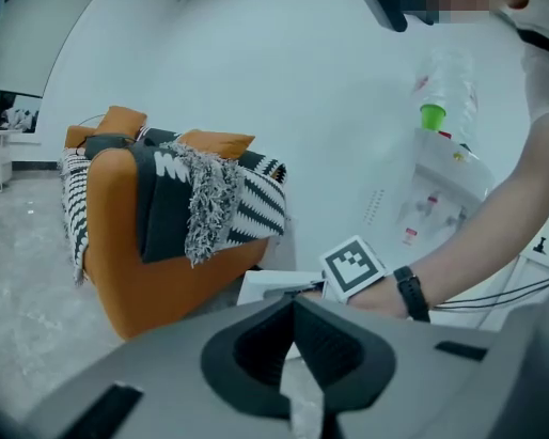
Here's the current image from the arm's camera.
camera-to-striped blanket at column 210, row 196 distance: 27cm.
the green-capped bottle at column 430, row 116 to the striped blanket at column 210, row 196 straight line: 55cm.
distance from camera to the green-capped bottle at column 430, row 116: 26cm.
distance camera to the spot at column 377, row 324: 6cm.
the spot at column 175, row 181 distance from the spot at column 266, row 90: 81cm.
